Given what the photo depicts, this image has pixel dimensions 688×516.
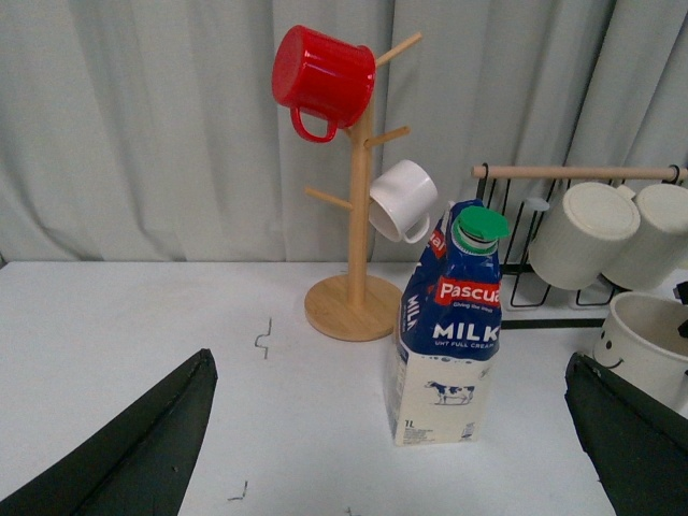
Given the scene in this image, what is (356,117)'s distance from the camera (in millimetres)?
389

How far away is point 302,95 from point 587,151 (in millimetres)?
381

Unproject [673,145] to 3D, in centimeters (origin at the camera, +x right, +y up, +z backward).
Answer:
(40.5, 14.6, -52.2)

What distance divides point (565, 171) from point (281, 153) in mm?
326

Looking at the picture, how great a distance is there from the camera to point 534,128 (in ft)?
1.679

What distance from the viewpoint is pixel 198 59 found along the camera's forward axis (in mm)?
452

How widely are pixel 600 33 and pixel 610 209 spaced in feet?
0.656

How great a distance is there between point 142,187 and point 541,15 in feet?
1.659

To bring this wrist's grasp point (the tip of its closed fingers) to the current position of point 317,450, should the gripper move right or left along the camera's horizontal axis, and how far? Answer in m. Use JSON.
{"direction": "left", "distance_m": 0.031}

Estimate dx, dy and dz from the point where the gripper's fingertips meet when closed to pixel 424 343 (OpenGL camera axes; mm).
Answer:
(48, -34, -202)

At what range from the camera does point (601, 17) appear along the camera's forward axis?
45.3cm

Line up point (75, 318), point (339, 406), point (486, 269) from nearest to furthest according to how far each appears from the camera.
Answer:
point (486, 269) < point (339, 406) < point (75, 318)

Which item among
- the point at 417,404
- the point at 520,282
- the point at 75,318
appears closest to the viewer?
the point at 417,404

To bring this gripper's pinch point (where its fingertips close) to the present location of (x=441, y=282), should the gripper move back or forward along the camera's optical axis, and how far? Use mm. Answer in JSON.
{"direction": "forward", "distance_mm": 188}

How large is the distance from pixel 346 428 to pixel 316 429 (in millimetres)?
27

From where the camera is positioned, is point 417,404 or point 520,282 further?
point 520,282

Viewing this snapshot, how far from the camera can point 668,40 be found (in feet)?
1.459

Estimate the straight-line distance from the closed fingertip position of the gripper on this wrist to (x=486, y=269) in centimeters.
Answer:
20.1

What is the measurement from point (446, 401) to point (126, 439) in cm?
30.5

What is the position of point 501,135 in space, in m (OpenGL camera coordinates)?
(0.195, 0.159, -0.527)

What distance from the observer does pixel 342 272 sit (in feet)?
2.006

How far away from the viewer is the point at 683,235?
0.414 metres

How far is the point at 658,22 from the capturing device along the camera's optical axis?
43.7cm

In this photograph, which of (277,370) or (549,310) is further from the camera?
(549,310)

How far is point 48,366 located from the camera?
449 mm

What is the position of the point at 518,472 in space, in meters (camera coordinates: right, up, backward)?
(0.145, -0.172, -0.353)
